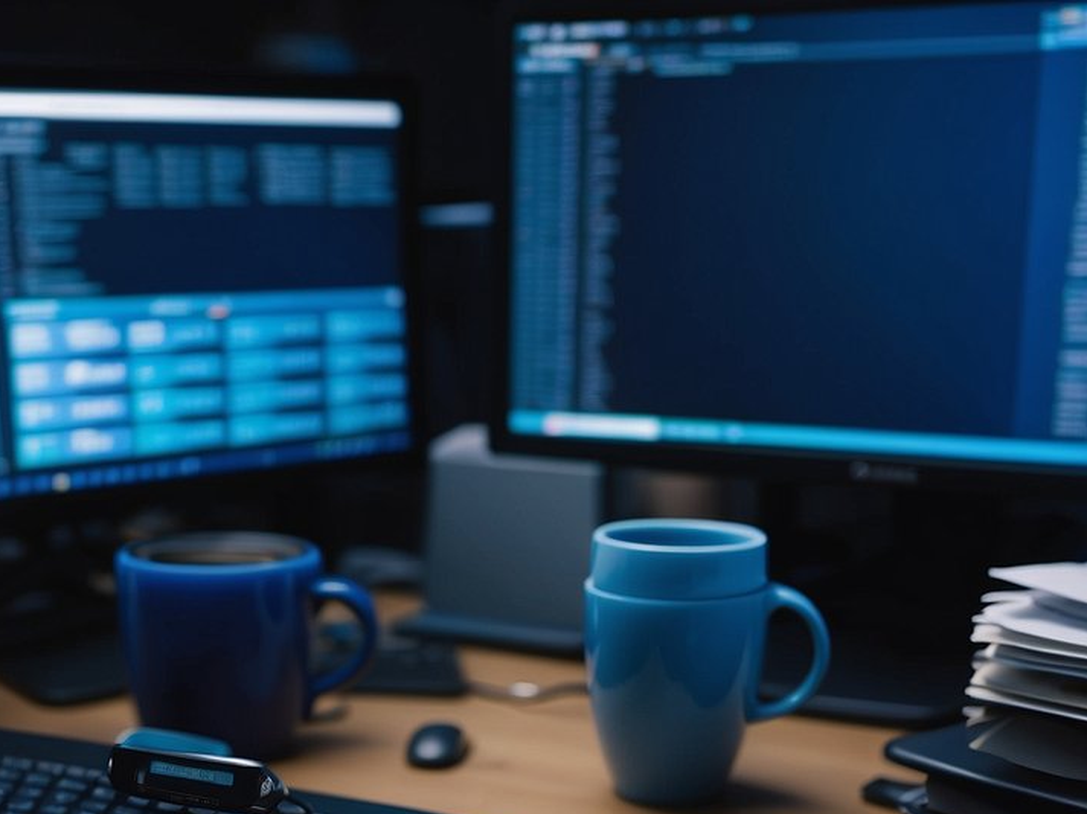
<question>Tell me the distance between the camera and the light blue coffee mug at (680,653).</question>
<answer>34.0 inches.</answer>
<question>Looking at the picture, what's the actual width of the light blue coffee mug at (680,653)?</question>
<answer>4.3 inches.</answer>
